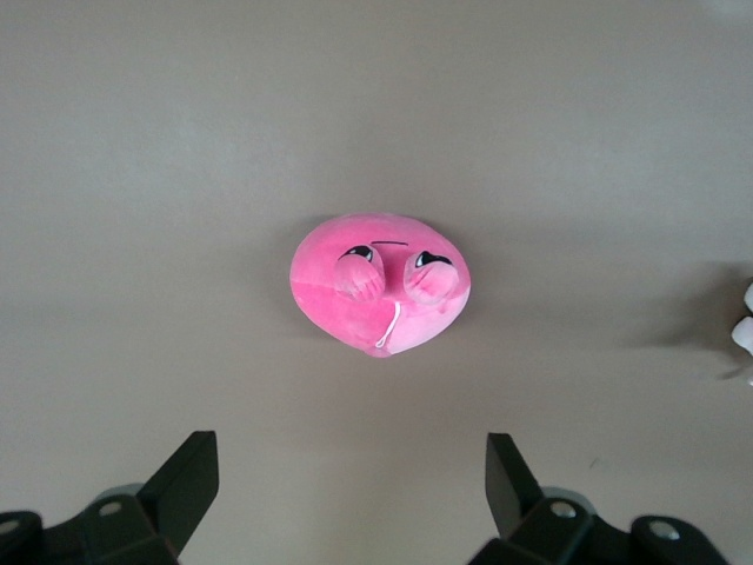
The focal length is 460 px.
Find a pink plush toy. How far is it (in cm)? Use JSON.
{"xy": [378, 279], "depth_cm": 37.5}
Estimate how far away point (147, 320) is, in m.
0.57
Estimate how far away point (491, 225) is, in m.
0.56
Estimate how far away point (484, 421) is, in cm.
61.6
